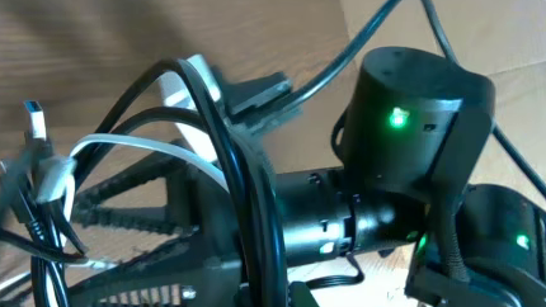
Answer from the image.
Depth to the spot at <499, 4>, please.
77.1cm.
Give the depth of the spot at <10, 111> relative to the camera.
31.5cm.
Give the depth of the spot at <128, 246> relative to the camera.
38.1cm.
Say how much deeper the spot at <483, 170> sits than the spot at <69, 141>.
49.6cm.
What's the distance to the spot at <210, 284> from the camera position?
18.4cm.
camera to the spot at <150, 306> distance pls
19.4cm.
